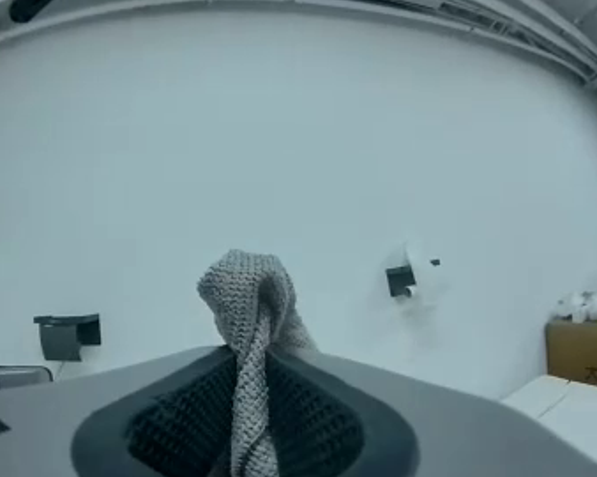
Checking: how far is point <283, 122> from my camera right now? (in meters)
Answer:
1.025 m
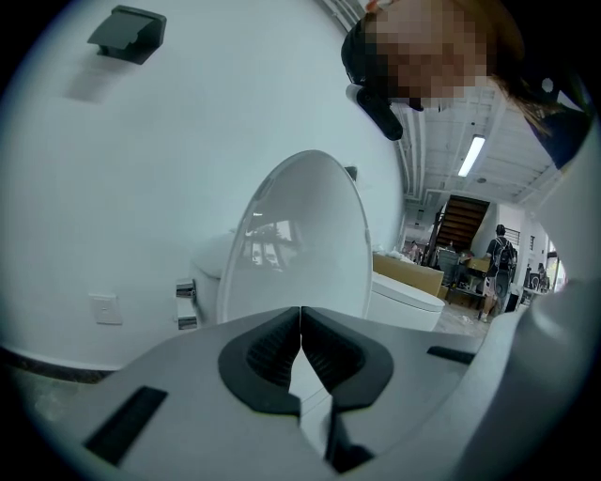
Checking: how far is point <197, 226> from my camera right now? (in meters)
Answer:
0.368 m
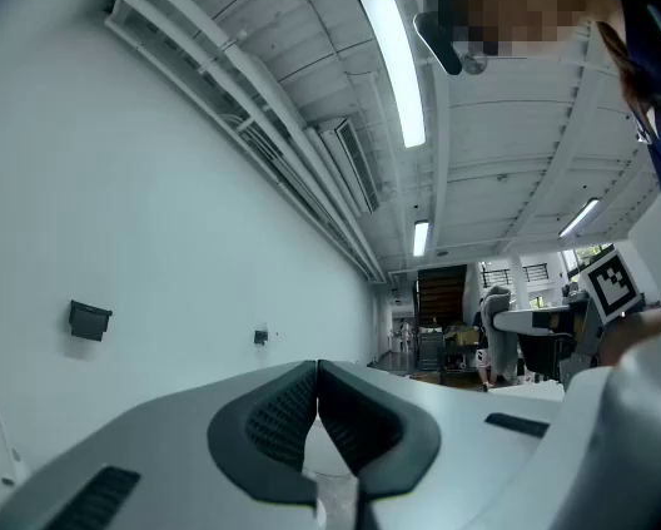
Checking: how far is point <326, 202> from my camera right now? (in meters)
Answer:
2.180 m
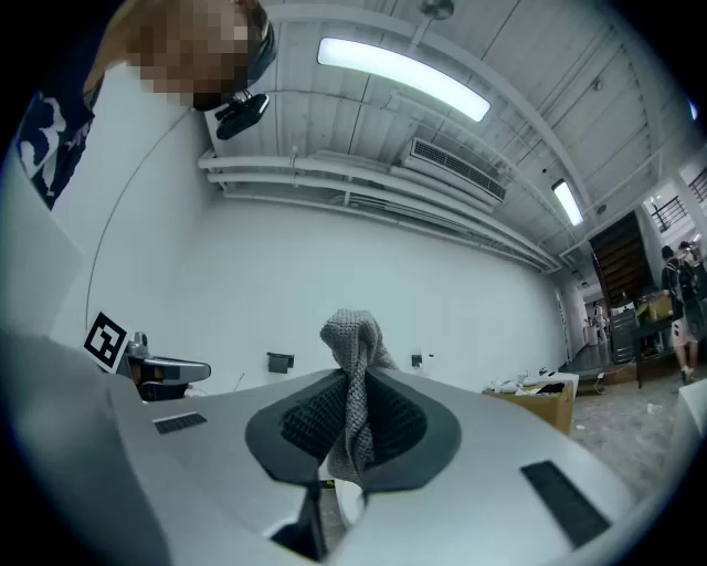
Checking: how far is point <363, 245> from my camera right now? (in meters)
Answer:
1.708 m
